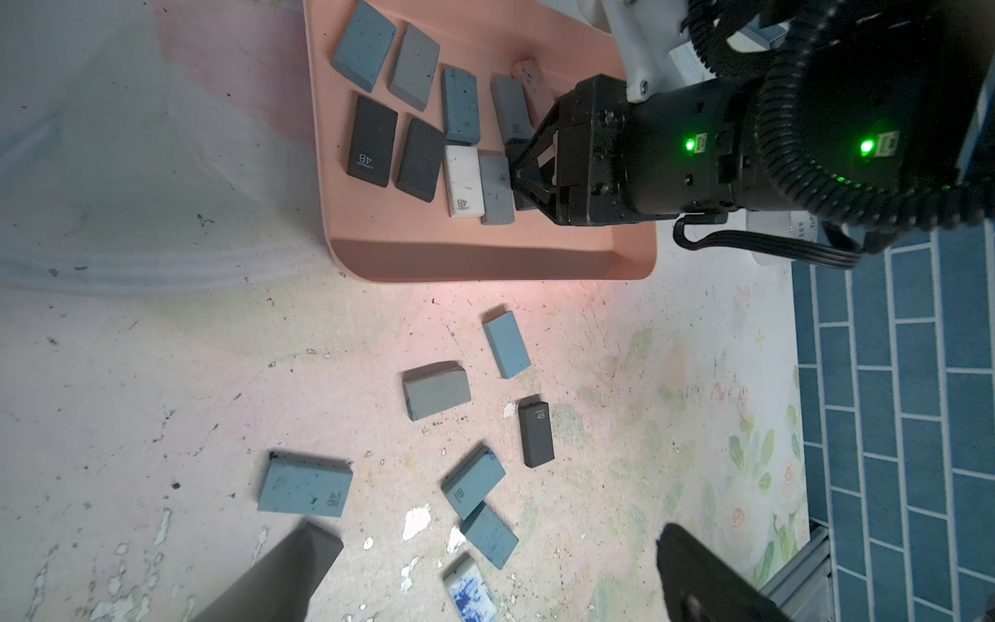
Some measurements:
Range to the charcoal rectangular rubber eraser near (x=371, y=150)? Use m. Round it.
Roughly 0.22 metres
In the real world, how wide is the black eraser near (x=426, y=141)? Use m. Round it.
Roughly 0.03 metres
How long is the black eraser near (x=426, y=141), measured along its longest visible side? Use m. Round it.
Roughly 0.05 metres
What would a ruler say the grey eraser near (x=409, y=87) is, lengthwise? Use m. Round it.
Roughly 0.05 metres
